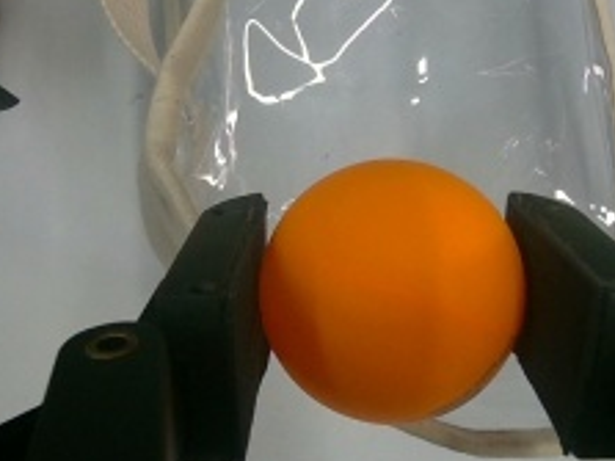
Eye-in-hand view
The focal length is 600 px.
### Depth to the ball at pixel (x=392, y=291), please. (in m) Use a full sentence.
The ball at pixel (x=392, y=291) appears at a camera distance of 0.087 m.

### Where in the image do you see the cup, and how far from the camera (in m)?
This photo doesn't show any cup.

